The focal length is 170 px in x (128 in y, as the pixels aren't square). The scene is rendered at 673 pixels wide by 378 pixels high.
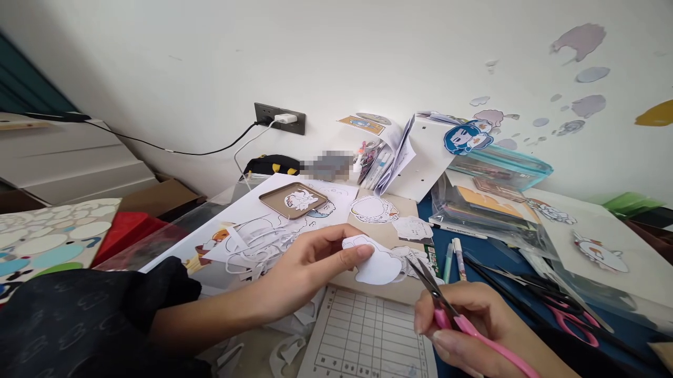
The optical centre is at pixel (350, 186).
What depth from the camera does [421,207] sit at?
15.43 inches

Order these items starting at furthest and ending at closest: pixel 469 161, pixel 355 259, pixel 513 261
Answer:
pixel 469 161 → pixel 513 261 → pixel 355 259

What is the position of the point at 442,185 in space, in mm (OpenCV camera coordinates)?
(211, -4, 383)

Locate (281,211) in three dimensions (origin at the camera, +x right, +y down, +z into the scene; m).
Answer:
(-0.127, 0.060, 0.306)

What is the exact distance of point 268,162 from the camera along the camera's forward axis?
0.60 m

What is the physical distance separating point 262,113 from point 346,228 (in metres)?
0.59

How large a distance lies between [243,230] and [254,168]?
1.488 ft

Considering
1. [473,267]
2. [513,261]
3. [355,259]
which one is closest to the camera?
[355,259]

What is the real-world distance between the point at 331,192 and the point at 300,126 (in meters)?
0.34

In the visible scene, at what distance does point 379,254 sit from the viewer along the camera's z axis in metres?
0.14

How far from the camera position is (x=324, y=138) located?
1.793 feet

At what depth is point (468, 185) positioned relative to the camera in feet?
1.21

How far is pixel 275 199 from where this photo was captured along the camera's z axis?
330mm

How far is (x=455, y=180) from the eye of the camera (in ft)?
1.26

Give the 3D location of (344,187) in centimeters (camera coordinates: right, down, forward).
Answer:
(-1.6, 0.2, 39.9)

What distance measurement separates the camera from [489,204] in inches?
12.61

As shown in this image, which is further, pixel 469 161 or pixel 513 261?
pixel 469 161

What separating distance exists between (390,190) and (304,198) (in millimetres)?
198

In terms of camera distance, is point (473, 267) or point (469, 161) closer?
point (473, 267)

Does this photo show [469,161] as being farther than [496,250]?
Yes

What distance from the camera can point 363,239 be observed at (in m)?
0.15

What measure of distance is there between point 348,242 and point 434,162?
0.26 m

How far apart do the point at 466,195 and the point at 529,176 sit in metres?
0.21
